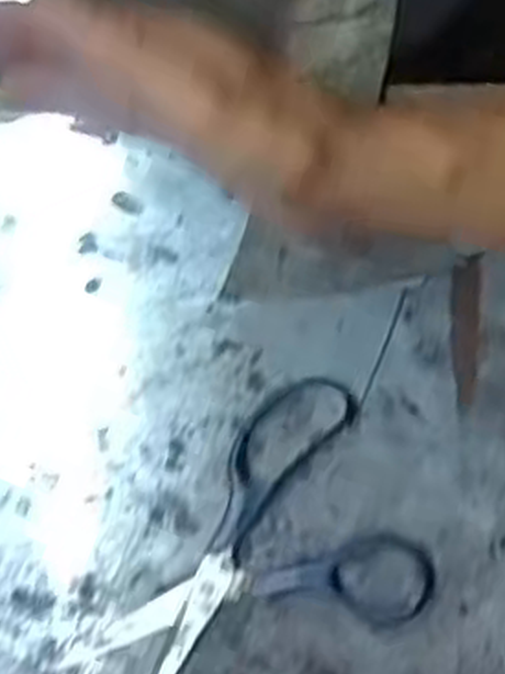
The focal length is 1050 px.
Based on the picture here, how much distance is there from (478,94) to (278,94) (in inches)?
7.39

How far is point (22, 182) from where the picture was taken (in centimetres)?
52.6

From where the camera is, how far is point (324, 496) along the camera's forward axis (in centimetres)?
48.6

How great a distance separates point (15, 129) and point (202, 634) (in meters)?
0.263

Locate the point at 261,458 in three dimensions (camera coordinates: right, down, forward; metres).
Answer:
(0.004, 0.057, 0.492)

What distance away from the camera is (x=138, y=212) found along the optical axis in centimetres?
51.8

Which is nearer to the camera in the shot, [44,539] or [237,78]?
[237,78]

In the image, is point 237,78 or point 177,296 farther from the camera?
point 177,296

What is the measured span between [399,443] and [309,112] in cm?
19.3

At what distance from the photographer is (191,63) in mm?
343

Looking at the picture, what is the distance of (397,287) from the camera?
0.498 meters

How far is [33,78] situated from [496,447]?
291mm

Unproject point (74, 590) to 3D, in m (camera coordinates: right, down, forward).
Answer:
(-0.083, 0.118, 0.493)

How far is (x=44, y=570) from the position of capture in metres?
0.496

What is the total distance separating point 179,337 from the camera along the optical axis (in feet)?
1.662

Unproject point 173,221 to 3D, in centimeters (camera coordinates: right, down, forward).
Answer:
(-3.9, -5.7, 51.5)

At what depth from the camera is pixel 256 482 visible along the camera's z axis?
0.489 m

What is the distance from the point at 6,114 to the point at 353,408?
0.227 metres

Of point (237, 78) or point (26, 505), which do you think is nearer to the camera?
point (237, 78)

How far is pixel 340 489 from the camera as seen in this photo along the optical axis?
19.14 inches

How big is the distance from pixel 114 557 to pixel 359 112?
24.9 centimetres
